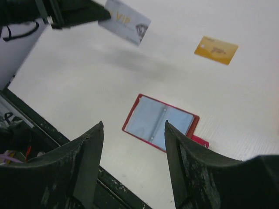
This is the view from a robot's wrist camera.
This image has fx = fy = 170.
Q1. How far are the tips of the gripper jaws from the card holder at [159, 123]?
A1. Approximately 0.250 m

